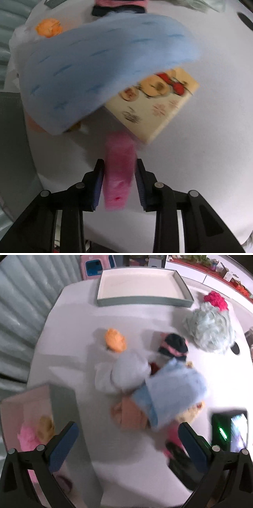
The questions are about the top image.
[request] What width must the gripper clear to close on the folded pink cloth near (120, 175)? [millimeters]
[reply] The breadth of the folded pink cloth near (120, 175) is about 28 mm.
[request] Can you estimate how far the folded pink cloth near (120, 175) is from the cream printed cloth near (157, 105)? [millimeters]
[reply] The folded pink cloth near (120, 175) lies at a distance from the cream printed cloth near (157, 105) of about 71 mm.
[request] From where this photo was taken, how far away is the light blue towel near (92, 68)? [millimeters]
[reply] The light blue towel near (92, 68) sits 65 mm from the camera.
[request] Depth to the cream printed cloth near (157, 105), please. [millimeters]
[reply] In this image, the depth of the cream printed cloth near (157, 105) is roughly 96 mm.
